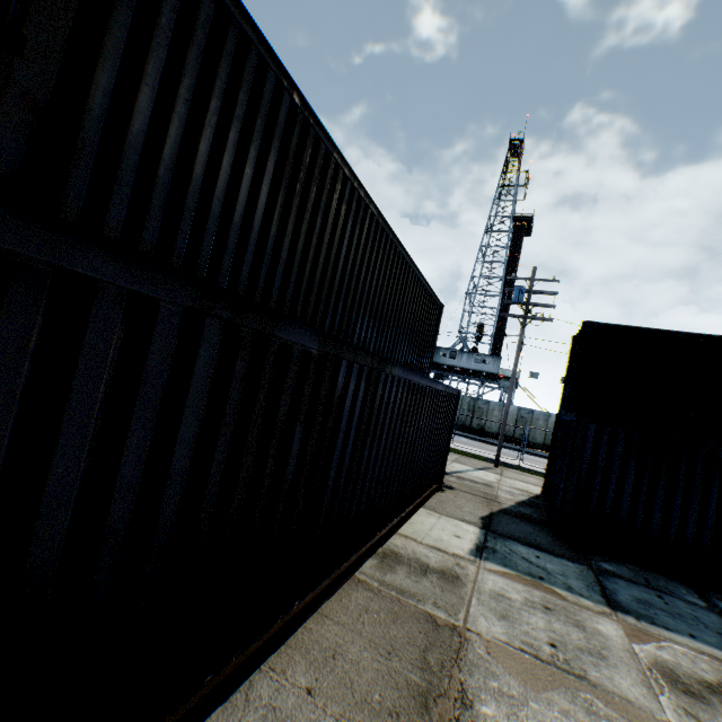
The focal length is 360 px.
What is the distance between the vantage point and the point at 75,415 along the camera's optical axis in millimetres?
1552

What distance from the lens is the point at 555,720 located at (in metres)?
3.30

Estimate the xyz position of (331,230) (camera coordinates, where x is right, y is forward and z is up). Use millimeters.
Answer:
(-478, 5770, 2082)

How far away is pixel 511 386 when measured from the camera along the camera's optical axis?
17250mm

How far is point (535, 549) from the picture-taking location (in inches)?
294

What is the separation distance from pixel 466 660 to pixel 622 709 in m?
1.54

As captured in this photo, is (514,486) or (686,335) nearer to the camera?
(686,335)

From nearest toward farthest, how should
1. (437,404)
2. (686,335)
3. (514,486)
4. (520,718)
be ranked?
1. (520,718)
2. (437,404)
3. (686,335)
4. (514,486)

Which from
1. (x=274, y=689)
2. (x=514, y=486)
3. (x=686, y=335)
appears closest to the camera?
(x=274, y=689)

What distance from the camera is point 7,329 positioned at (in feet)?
4.28

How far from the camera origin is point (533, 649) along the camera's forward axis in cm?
424

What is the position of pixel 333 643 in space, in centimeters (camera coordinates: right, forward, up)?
(-28, 364, -285)

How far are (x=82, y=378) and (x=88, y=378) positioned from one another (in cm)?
2

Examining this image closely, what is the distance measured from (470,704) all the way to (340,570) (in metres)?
1.89

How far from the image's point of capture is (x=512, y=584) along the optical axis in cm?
573

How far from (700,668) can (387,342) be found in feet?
23.3

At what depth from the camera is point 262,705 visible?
2.83m

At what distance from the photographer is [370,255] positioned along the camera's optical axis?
721 centimetres

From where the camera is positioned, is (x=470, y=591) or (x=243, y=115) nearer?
(x=243, y=115)

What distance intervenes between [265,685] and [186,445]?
240 centimetres

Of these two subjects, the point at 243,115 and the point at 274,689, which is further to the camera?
the point at 243,115

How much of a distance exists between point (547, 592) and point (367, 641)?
140 inches

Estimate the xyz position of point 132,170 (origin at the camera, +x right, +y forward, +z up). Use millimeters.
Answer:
(-1859, 2938, 1547)
